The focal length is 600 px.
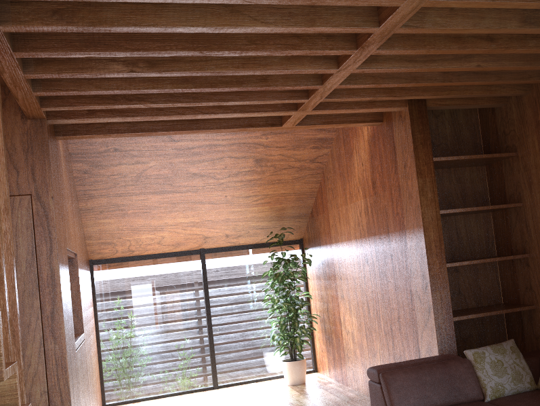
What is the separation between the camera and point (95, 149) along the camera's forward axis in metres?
5.24

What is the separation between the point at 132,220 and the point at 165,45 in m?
3.57

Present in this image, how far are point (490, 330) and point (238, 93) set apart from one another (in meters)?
2.71

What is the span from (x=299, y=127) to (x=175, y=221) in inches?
88.0

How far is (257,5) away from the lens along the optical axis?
2.61 metres

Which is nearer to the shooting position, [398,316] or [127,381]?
[398,316]

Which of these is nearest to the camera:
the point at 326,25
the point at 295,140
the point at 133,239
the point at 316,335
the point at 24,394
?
the point at 24,394

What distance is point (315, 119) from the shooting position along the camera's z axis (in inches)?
179

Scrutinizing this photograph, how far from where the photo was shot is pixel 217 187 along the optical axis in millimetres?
5972

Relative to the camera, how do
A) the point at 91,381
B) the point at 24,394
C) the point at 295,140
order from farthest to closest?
the point at 295,140, the point at 91,381, the point at 24,394

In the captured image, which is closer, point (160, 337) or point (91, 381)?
point (91, 381)

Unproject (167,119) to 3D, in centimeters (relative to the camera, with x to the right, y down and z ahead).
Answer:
(-66, -54, 394)

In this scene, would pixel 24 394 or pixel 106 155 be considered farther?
pixel 106 155

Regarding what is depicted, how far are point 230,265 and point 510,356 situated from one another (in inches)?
145

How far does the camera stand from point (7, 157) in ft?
11.8

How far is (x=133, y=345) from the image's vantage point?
21.4ft

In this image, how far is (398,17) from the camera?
2625mm

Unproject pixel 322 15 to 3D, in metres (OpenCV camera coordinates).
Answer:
(0.23, -0.82, 2.67)

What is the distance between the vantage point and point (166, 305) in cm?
663

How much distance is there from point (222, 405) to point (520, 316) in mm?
2904

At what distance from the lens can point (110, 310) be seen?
6.50m

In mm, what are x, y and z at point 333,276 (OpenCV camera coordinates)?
(649, 750, 6076)

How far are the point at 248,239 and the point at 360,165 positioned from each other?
6.79 ft
